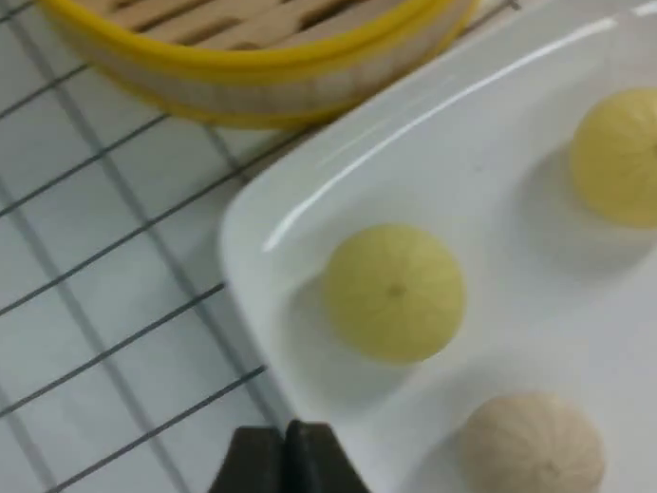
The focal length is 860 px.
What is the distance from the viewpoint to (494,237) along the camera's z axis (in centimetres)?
37.8

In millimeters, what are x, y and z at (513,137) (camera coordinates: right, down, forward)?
(80, -48, 387)

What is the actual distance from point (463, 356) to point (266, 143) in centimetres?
13.0

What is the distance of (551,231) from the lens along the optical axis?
0.379 m

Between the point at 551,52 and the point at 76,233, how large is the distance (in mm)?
229

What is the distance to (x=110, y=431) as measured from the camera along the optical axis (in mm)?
373

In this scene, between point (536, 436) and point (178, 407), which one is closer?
point (536, 436)

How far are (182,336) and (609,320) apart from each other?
18.2 centimetres

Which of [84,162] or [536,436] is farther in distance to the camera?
[84,162]

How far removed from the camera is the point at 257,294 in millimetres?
366

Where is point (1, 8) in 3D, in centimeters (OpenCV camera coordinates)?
(-16.1, -11.8, 41.4)

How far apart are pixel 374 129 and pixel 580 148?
8.5 centimetres

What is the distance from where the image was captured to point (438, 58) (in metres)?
0.378

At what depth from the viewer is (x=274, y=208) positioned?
0.370 m

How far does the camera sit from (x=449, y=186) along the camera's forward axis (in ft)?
1.252

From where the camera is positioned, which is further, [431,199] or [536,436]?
[431,199]

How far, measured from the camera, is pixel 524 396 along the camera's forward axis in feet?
1.138

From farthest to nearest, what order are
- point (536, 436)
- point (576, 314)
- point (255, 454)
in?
point (576, 314), point (536, 436), point (255, 454)

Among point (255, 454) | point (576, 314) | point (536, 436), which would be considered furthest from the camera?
point (576, 314)

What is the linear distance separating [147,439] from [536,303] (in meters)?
0.178

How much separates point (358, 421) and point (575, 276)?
11.1 cm

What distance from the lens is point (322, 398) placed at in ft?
1.192

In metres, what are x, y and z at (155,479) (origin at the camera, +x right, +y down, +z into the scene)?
(-0.076, 0.102, 0.369)
